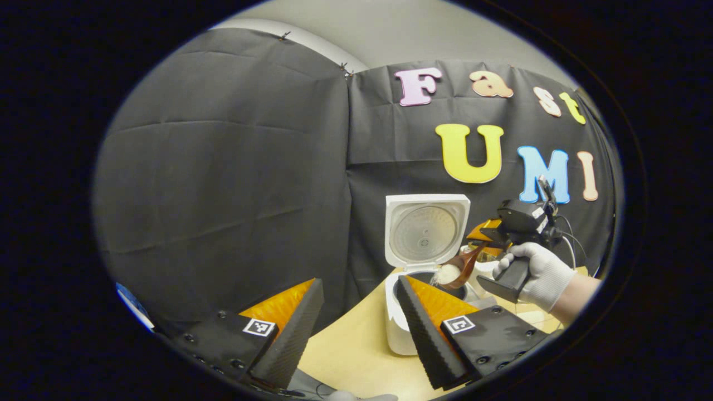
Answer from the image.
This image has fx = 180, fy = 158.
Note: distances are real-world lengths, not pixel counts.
Report the point-to-point distance between pixel [385, 155] and pixel [367, 108]. Answer in a sentence.
Answer:
They're about 39.3cm apart.
Compute the depth of pixel [367, 108] in camera coordinates. Answer in a sentence.
Answer:
I'd say 97.6cm.
Would you say pixel [393, 220] is behind pixel [385, 155], depth-wise, from the camera's view?
Answer:
No.
What's the camera's distance to pixel [265, 252]? Answer in a sentence.
Answer:
The camera is 62.6cm from pixel [265, 252].
